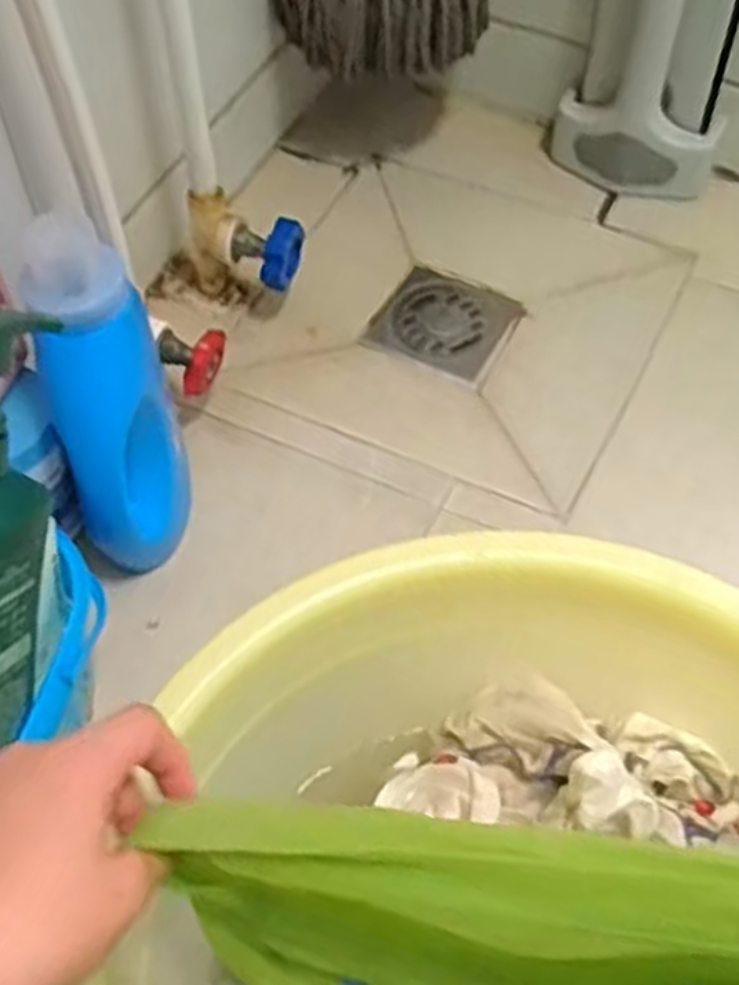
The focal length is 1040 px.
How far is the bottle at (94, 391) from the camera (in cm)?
63.5
